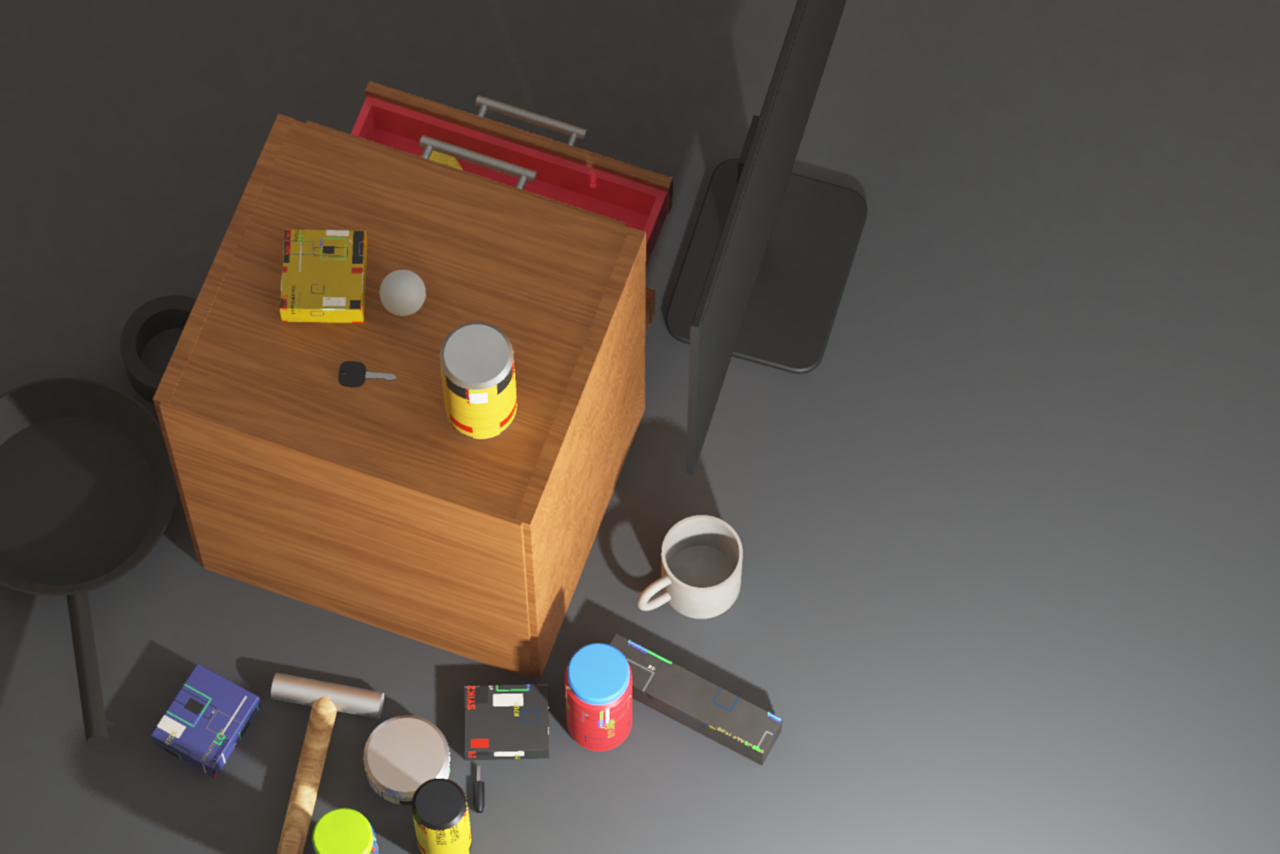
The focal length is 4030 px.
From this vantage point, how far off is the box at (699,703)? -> 4.00 m
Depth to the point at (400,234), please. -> 3.78 m
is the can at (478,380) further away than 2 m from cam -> yes
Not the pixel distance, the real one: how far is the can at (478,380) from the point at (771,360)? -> 0.66 m
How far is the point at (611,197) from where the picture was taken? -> 4.05 m
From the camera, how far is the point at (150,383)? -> 4.13 m
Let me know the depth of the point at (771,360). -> 4.18 m
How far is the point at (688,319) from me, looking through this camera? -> 4.20 m
